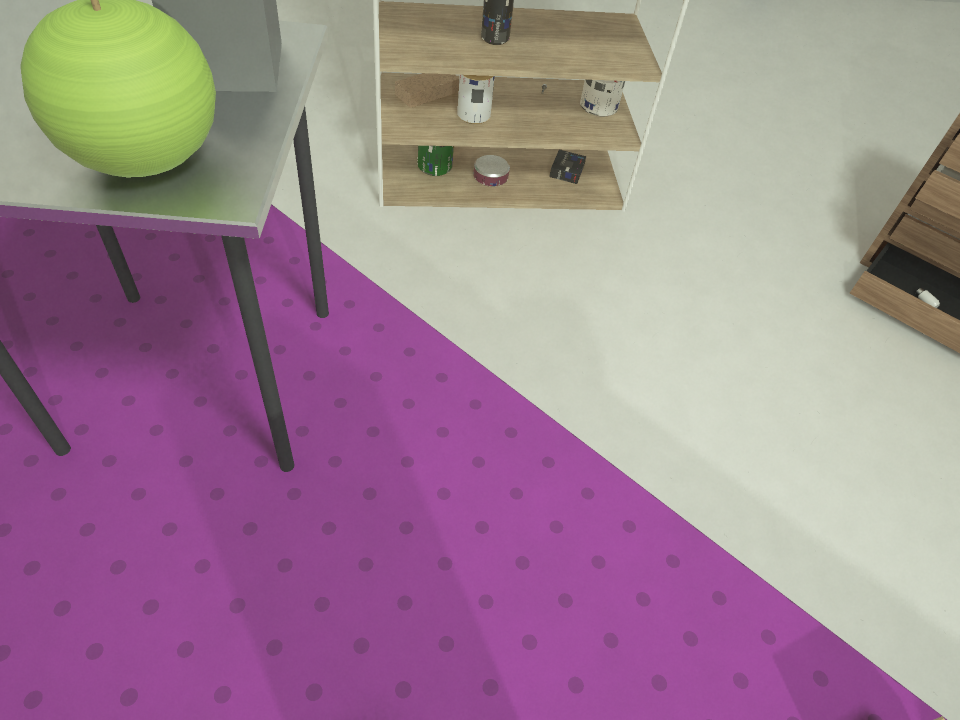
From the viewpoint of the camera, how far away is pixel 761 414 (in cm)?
136.6

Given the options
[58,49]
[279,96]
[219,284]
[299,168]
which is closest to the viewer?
[58,49]

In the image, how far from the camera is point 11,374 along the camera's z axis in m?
0.380

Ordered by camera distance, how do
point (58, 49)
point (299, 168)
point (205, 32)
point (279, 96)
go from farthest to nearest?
1. point (299, 168)
2. point (279, 96)
3. point (205, 32)
4. point (58, 49)

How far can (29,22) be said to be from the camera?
357 mm

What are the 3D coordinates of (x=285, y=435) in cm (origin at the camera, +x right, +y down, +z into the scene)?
(-11.3, 4.4, 41.9)

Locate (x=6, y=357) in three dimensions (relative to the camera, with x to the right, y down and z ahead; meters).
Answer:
(-0.244, -0.001, 0.372)

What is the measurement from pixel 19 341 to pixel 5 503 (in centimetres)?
12.7

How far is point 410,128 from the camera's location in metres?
1.553

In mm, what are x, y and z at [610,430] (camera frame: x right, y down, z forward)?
(238, 128, 1314)

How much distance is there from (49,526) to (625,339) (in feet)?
3.889

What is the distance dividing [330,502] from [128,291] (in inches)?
8.78

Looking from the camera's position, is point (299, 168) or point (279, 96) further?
point (299, 168)

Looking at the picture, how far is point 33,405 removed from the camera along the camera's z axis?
402mm

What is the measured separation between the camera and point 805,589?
115.0cm

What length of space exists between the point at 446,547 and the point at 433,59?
1.224 m

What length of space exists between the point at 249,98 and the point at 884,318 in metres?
1.573

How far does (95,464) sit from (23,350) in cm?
11.3

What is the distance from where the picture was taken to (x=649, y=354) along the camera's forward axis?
4.718ft

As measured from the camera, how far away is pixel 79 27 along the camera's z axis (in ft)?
0.805

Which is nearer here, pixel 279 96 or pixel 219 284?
pixel 279 96

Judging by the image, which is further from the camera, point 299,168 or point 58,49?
point 299,168

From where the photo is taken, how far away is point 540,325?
4.800 feet
